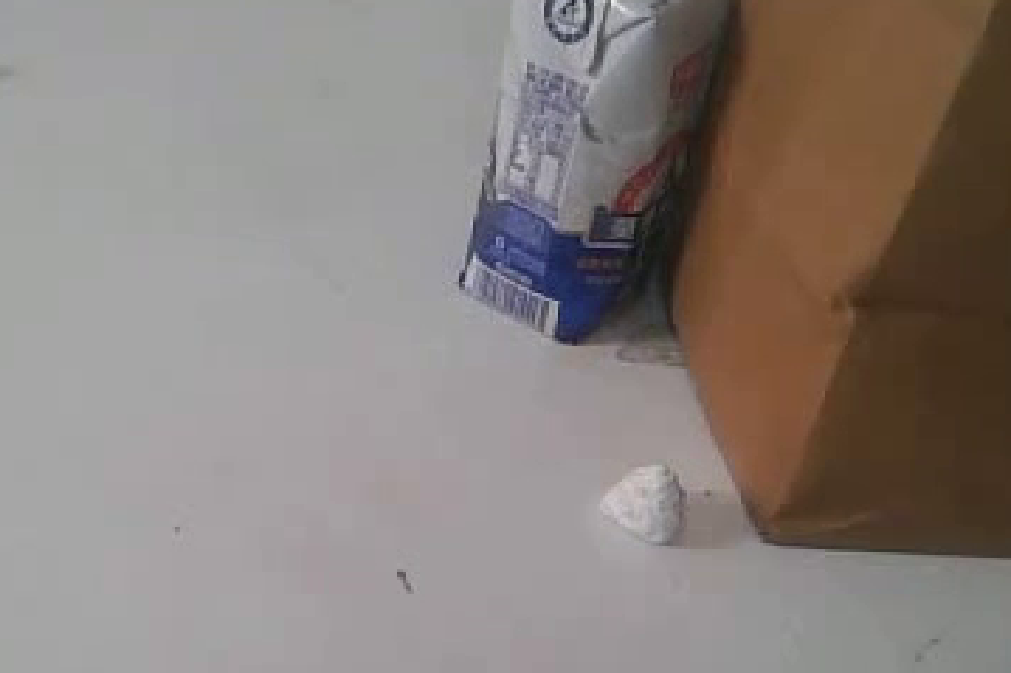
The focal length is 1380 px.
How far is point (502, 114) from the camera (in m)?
0.369
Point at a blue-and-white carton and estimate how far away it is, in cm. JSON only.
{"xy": [620, 7], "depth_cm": 33.6}
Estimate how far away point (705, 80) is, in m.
0.360
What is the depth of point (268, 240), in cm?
42.9
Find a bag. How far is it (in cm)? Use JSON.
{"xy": [953, 288], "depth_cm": 28.6}
